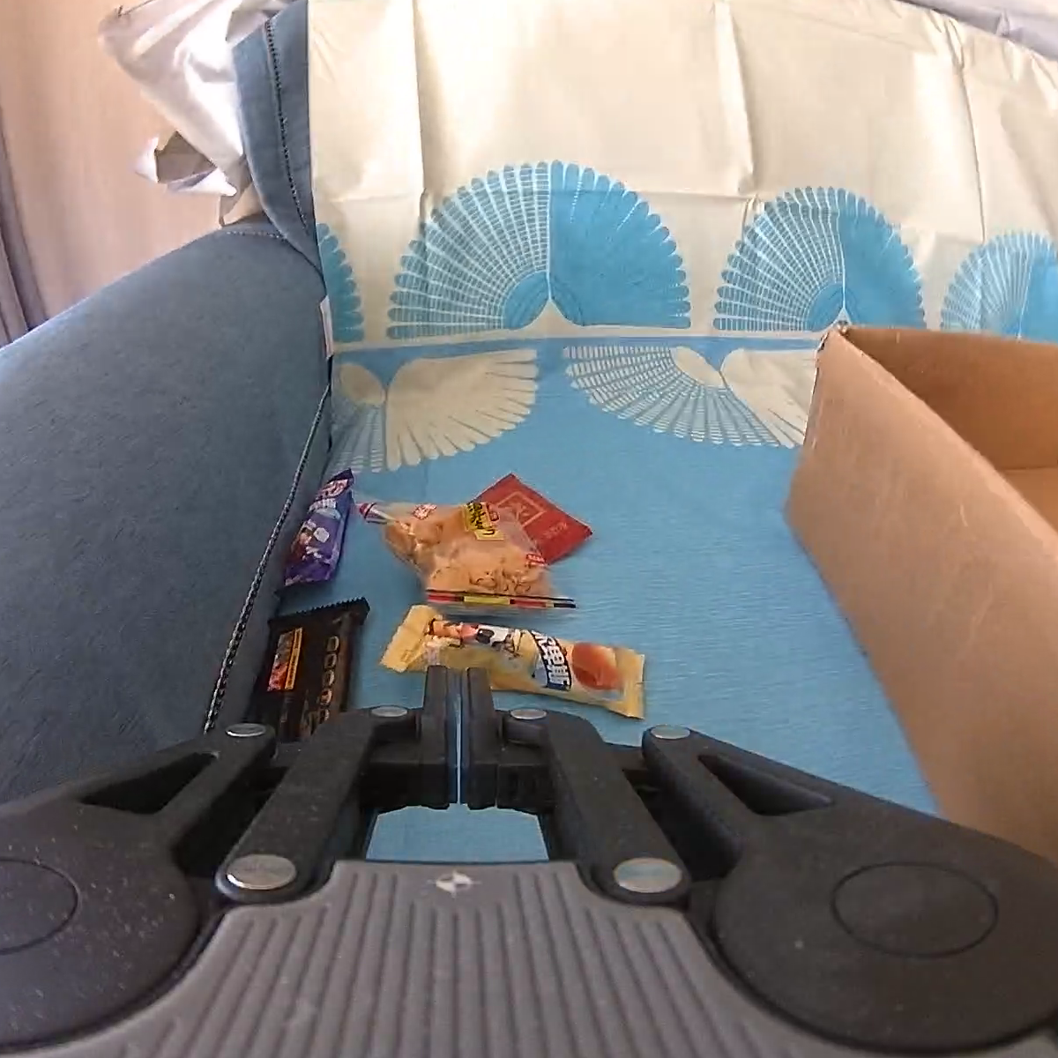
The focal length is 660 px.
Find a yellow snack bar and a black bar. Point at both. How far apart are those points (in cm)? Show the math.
Yellow snack bar: pixel (524, 659), depth ~ 27.7 cm
Black bar: pixel (312, 671), depth ~ 30.2 cm
Gap across the image ~ 9.8 cm
Depth gap = 30.2 - 27.7 = 2.5 cm
Straight-line distance = sqrt(gap across the image**2 + depth gap**2) = sqrt(9.8**2 + 2.5**2) = 10.1 cm
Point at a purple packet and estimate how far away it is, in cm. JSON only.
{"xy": [323, 543], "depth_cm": 38.5}
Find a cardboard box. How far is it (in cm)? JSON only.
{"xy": [947, 552], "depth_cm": 21.8}
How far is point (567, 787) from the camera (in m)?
0.078
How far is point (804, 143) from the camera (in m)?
0.502
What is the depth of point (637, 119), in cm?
50.1
